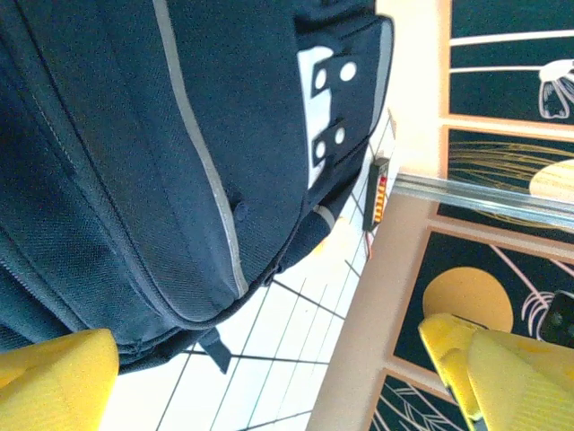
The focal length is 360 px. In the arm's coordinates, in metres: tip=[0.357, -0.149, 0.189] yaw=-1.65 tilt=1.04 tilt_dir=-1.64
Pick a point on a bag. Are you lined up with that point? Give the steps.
Bag: at (184, 139)
Going straight down, the gripper lands at: (86, 254)
Gap right in the picture ≈ 0.043 m
Gap up in the picture ≈ 0.037 m
Picture right, in the arm's axes = (cos(yaw), sin(yaw)) = (cos(-1.65), sin(-1.65)) = (-0.079, -0.997)
Picture up, in the arm's axes = (-sin(yaw), cos(yaw)) = (0.997, -0.079)
Move = gap right × picture right + gap up × picture up = 0.043 × (-0.079, -0.997) + 0.037 × (0.997, -0.079) = (0.033, -0.046) m
Target = tip + move = (0.357, -0.149) + (0.033, -0.046) = (0.390, -0.195) m
Distance to move = √(0.033² + (-0.046)²) = 0.057 m
Lined up (within 0.02 m)? 0.057 ≥ 0.02, so no
